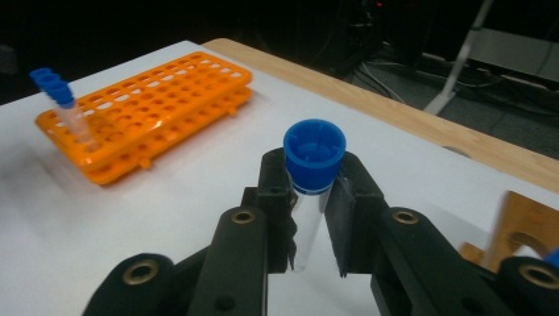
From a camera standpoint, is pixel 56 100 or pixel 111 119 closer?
pixel 56 100

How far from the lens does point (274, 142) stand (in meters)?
0.368

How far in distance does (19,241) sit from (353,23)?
176.6 cm

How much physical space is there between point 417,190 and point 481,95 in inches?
66.31

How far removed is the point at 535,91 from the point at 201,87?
203.0 centimetres

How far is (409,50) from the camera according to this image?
5.303ft

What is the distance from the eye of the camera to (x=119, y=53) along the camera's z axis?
1078mm

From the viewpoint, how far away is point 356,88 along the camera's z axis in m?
0.503

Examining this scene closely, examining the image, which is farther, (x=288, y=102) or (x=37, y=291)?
(x=288, y=102)

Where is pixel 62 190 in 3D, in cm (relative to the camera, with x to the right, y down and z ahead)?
(-23.4, 3.5, 30.8)

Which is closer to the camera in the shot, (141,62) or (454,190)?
(454,190)

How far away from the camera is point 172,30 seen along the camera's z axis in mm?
1255

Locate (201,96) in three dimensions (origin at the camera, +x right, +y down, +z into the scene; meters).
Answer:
(-0.097, -0.078, 0.360)

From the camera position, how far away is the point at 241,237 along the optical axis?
0.063 meters

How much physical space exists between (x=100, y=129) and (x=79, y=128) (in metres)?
0.049

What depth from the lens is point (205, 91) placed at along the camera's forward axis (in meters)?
0.366

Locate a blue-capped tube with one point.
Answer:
(310, 178)

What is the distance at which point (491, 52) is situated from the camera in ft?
4.434
